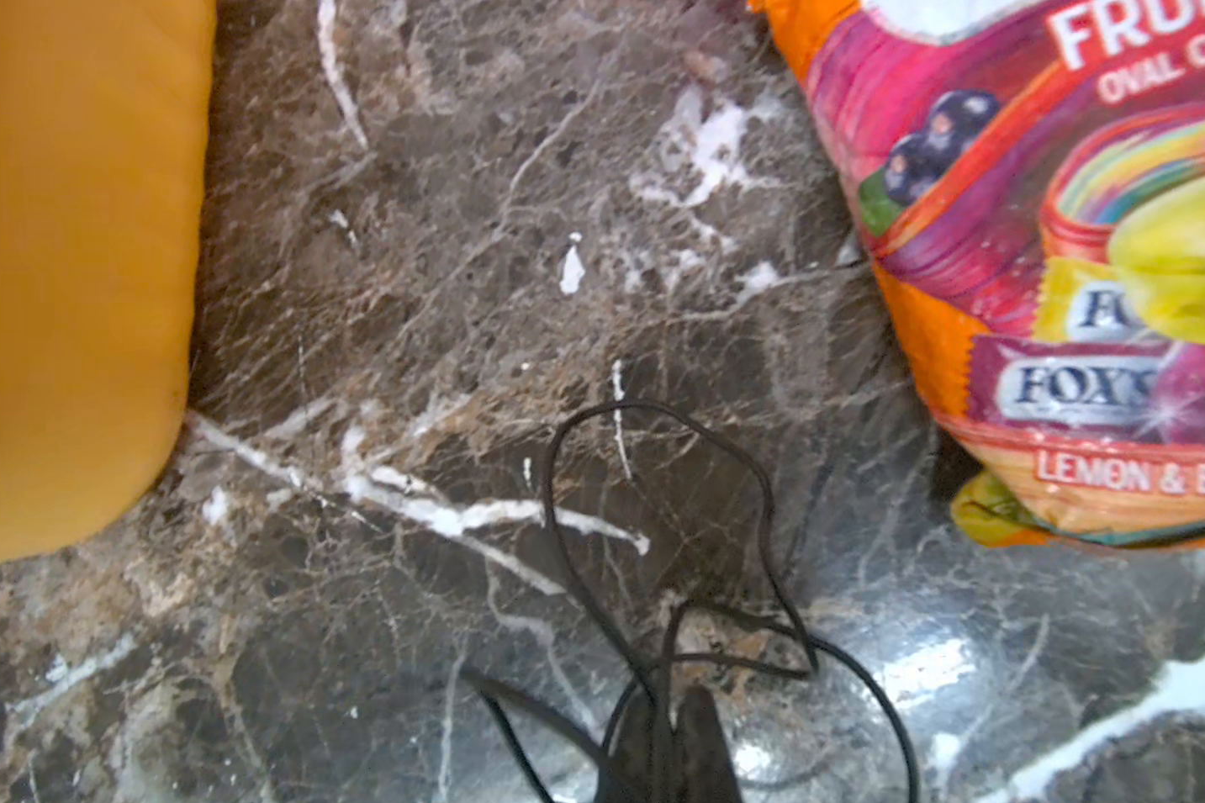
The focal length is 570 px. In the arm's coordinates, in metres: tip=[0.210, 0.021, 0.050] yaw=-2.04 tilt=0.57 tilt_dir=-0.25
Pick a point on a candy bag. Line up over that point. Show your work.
Candy bag: at (1147, 107)
Where the gripper would land: (691, 639)
Gap right in the picture ≈ 0.087 m
Gap up in the picture ≈ 0.101 m
Picture right, in the arm's axes = (cos(yaw), sin(yaw)) = (cos(-2.04), sin(-2.04)) = (-0.452, -0.892)
Picture up, in the arm's axes = (-sin(yaw), cos(yaw)) = (0.892, -0.452)
Move = gap right * picture right + gap up * picture up = 0.087 * (-0.452, -0.892) + 0.101 * (0.892, -0.452) = (0.051, -0.123) m
Goal = tip + move = (0.210, 0.021) + (0.051, -0.123) = (0.261, -0.102) m
Length of the move = sqrt(0.051^2 + (-0.123)^2) = 0.133 m
Lined up already (within 0.02 m)? 0.133 >= 0.02, so no
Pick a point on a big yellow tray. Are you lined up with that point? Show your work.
Big yellow tray: at (37, 6)
Where the gripper would land: (691, 639)
Gap right in the picture ≈ -0.122 m
Gap up in the picture ≈ 0.123 m
Picture right, in the arm's axes = (cos(yaw), sin(yaw)) = (cos(-2.04), sin(-2.04)) = (-0.452, -0.892)
Picture up, in the arm's axes = (-sin(yaw), cos(yaw)) = (0.892, -0.452)
Move = gap right * picture right + gap up * picture up = -0.122 * (-0.452, -0.892) + 0.123 * (0.892, -0.452) = (0.165, 0.053) m
Goal = tip + move = (0.210, 0.021) + (0.165, 0.053) = (0.375, 0.074) m
Length of the move = sqrt(0.165^2 + 0.053^2) = 0.173 m
Lined up (within 0.02 m)? 0.173 >= 0.02, so no
